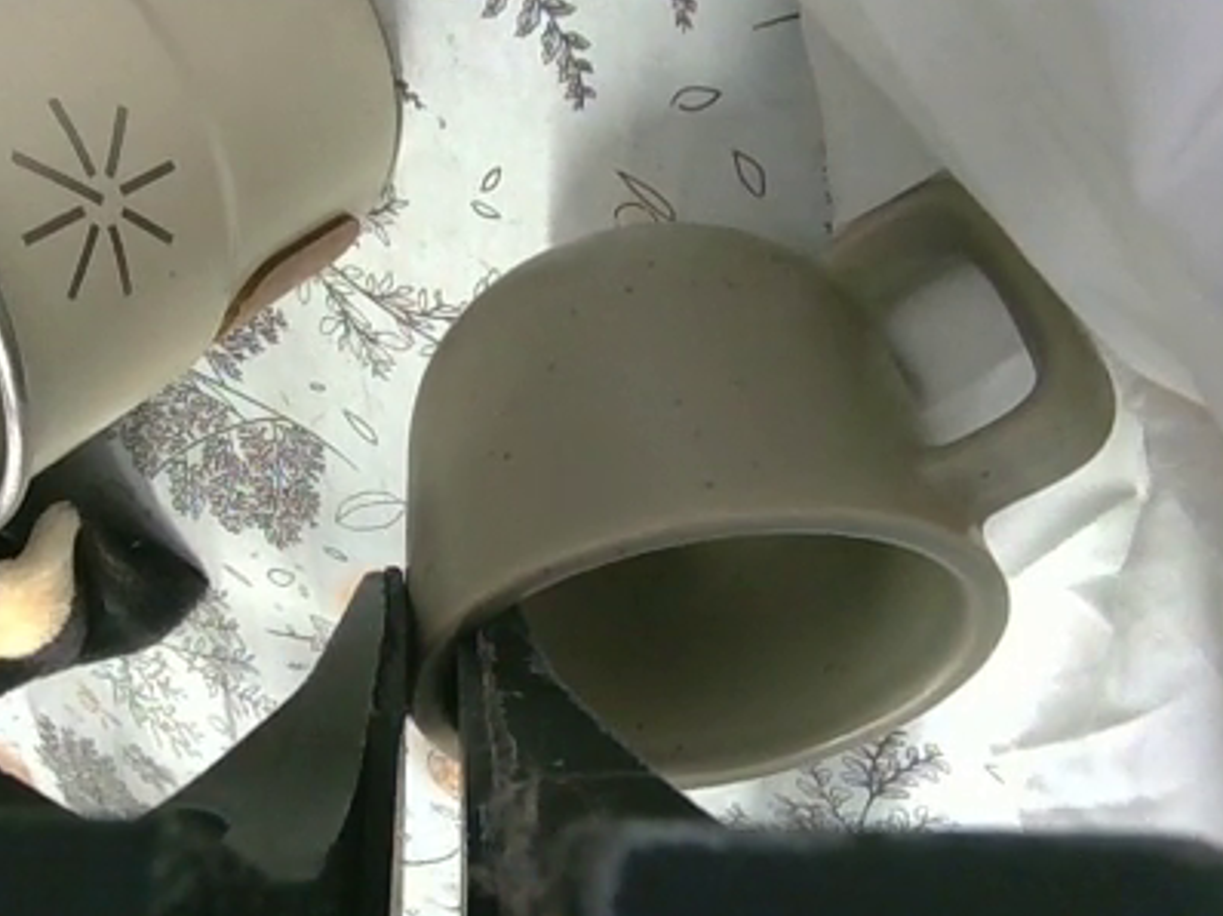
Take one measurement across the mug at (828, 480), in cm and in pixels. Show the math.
True size ≈ 7.3 cm
Edges: (411, 546), (1103, 438)
Size in the image = √((1103 - 411)² + (546 - 438)²) = 700 px
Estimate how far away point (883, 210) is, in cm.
14.0
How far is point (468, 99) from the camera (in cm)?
17.9
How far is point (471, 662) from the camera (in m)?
0.11
